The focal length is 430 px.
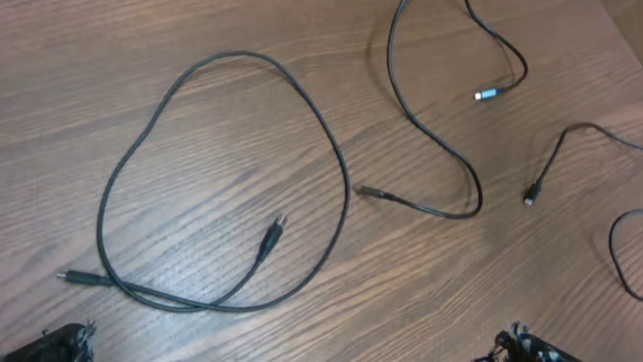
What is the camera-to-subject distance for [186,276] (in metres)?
0.358

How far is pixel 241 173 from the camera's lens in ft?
1.353

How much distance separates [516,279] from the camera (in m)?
0.504

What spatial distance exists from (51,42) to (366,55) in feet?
1.113

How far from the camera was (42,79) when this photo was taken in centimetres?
36.9

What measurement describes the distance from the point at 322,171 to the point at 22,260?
0.909 feet

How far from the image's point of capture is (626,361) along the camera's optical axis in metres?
0.527

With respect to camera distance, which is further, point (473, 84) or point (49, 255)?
point (473, 84)

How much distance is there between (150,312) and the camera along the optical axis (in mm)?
337

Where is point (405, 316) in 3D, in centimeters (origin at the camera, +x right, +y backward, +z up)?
(8.5, -42.8, -13.8)

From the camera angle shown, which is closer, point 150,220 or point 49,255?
point 49,255

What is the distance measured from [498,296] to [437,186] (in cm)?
14.3

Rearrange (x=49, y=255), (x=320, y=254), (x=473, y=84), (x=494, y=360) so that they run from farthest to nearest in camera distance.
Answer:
(x=473, y=84) → (x=494, y=360) → (x=320, y=254) → (x=49, y=255)

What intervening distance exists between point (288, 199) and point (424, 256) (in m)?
0.163

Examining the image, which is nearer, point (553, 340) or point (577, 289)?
point (553, 340)

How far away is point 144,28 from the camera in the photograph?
16.78 inches

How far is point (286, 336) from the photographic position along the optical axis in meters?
0.374

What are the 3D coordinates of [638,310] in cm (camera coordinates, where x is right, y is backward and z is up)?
(42.1, -56.7, -17.2)

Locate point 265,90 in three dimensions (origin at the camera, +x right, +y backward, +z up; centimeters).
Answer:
(-6.0, -45.7, 9.6)

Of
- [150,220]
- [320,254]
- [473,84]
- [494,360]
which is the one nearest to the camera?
[150,220]

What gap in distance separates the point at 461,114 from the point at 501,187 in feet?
0.350

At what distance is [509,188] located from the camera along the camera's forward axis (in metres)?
0.550

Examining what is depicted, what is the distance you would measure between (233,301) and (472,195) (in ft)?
1.035
